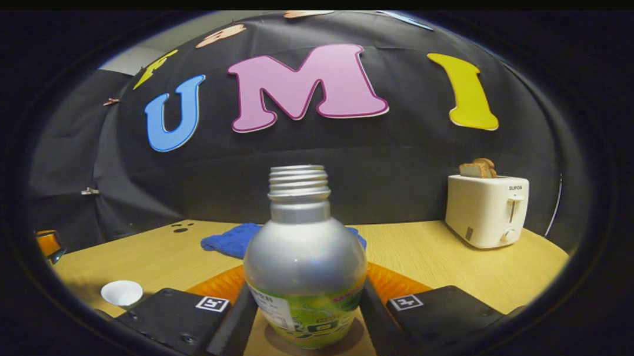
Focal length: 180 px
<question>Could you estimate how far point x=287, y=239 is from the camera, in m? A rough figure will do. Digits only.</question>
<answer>0.08</answer>
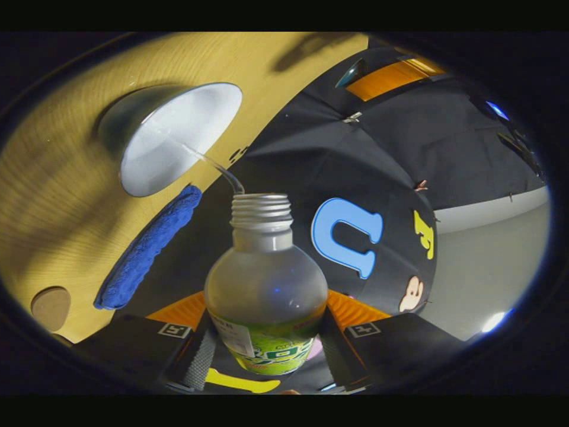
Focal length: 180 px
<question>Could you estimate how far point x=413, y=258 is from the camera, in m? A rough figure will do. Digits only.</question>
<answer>0.60</answer>
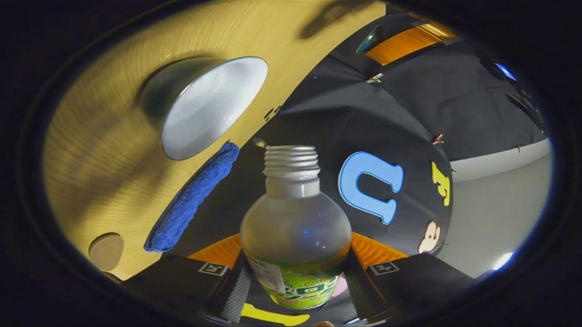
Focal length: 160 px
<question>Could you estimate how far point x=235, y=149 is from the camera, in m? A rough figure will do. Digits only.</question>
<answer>0.35</answer>
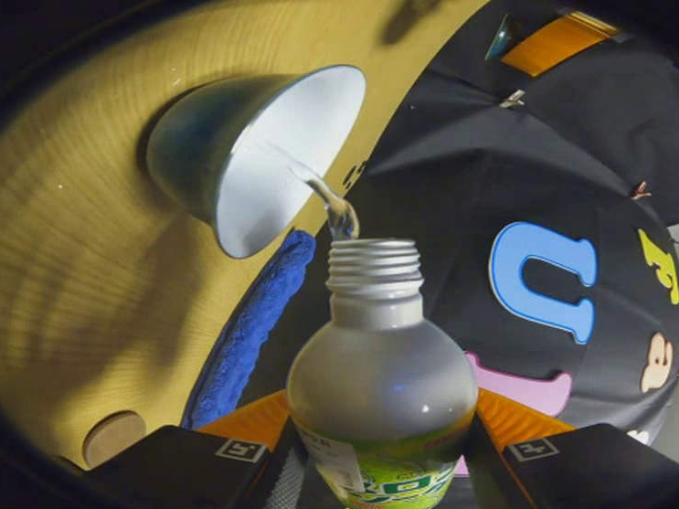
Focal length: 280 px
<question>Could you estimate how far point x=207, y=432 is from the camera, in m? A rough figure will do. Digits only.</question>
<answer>0.07</answer>
